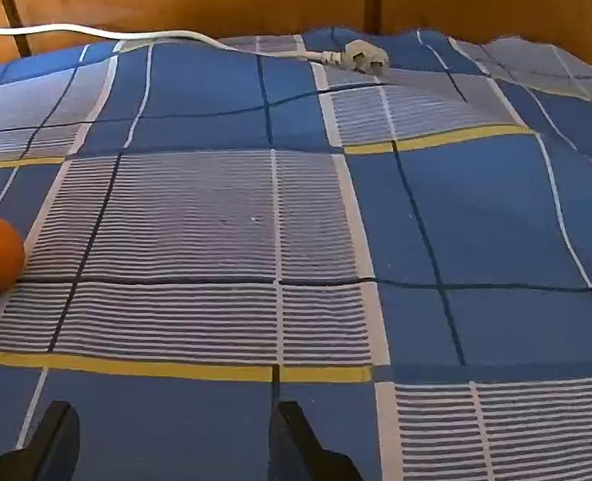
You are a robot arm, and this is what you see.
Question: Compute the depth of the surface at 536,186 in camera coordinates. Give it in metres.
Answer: 0.249m.

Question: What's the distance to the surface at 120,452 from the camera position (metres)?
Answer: 0.138m.

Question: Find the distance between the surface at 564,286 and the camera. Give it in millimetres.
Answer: 211mm.

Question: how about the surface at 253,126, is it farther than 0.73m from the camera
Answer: No.

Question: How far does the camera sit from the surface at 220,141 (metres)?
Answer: 0.286m.

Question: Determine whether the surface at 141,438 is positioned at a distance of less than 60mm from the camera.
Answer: No.

